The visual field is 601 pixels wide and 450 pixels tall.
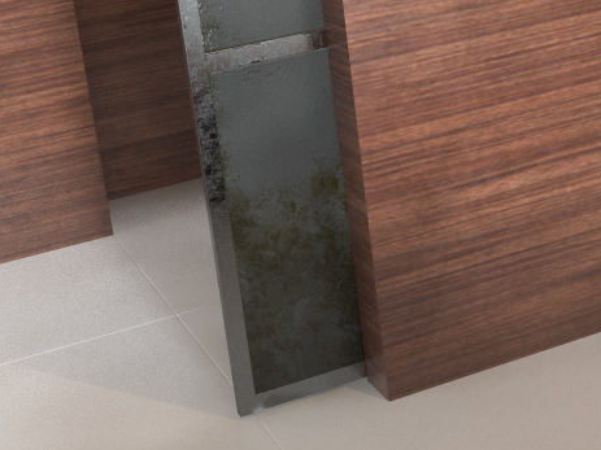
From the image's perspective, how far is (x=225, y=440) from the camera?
2.19m

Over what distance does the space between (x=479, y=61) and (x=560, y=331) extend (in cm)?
60

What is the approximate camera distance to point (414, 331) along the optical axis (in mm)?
2225

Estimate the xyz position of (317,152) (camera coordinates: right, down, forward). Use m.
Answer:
(0.03, -0.14, 2.14)

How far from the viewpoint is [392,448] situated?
2.10 metres

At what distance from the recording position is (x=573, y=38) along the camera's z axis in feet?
7.13

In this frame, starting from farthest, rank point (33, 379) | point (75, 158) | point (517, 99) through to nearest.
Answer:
1. point (75, 158)
2. point (33, 379)
3. point (517, 99)

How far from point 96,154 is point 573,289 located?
4.61 feet

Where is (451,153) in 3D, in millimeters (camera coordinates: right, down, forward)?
(279, -133, 2142)

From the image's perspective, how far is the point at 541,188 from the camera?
2.25 metres

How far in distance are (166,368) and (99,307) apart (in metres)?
0.40

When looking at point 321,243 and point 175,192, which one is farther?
point 175,192

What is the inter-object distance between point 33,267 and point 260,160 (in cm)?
120

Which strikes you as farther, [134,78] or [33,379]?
[134,78]

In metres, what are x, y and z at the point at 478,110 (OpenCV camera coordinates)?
(0.33, -0.21, 2.14)

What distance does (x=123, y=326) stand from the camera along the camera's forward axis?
8.82ft

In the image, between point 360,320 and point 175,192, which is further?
point 175,192

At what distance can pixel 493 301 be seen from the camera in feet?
7.47

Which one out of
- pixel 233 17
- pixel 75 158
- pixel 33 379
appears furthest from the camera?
pixel 75 158

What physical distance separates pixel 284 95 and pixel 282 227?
0.25m

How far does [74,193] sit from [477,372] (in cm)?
134

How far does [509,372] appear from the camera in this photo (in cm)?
230

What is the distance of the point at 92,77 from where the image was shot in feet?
11.1
